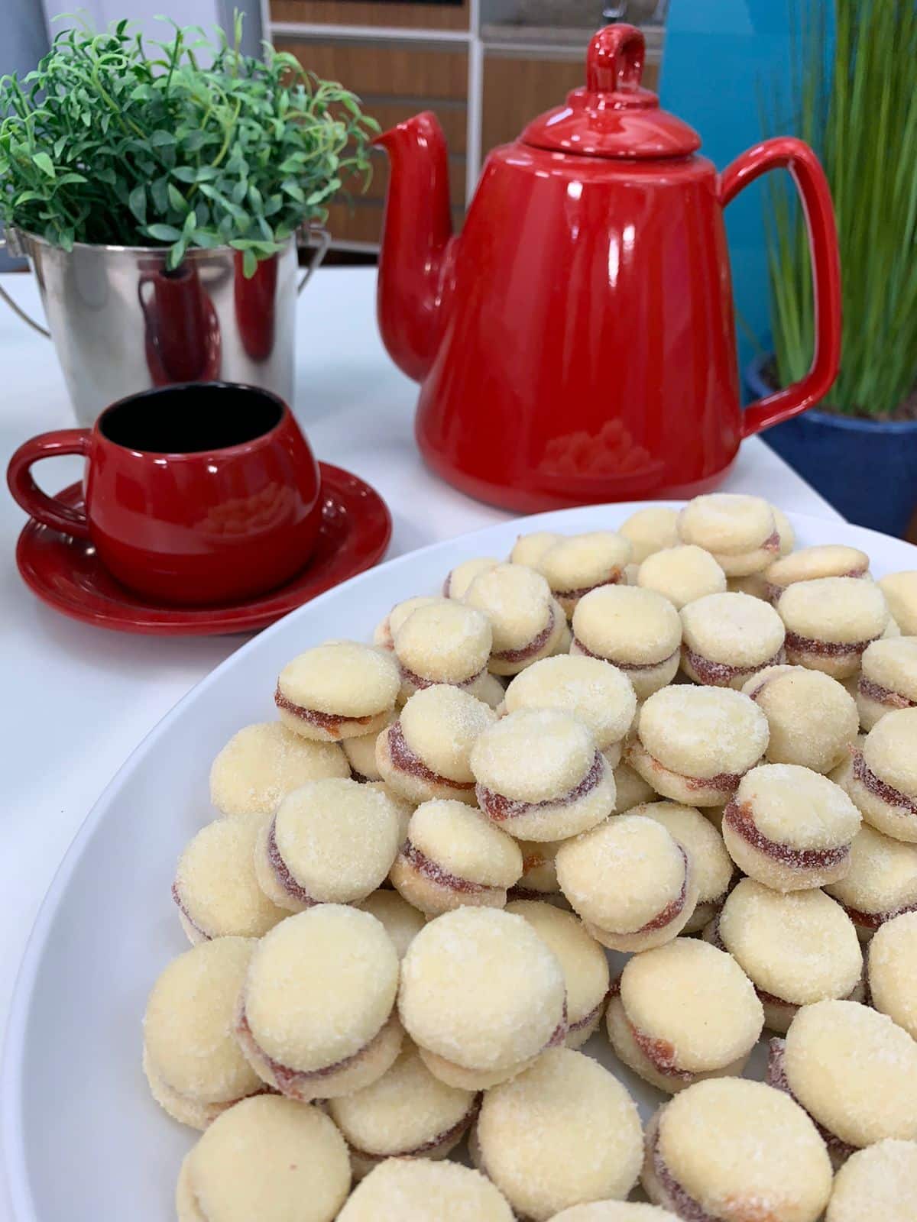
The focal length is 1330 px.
Quick check: width of the teapot handle at [819, 273]?
1: 54 mm 2: 9 mm 3: 16 mm 4: 29 mm
1
Does the red teapot at [587, 299] stretch wider than 480 mm?
1: Yes 2: No
2
I'm curious how long the teapot spout at [413, 244] is.
1: 67 mm 2: 111 mm
2
Please, the length of the red saucer at [134, 612]?
1: 133 mm 2: 228 mm 3: 78 mm 4: 46 mm
1
What's the camera depth reading for the red saucer at [134, 612]?
1: 306 mm 2: 1138 mm 3: 735 mm 4: 475 mm
4
The teapot handle at [819, 273]: how long?
1: 112 mm 2: 448 mm 3: 224 mm 4: 56 mm
1
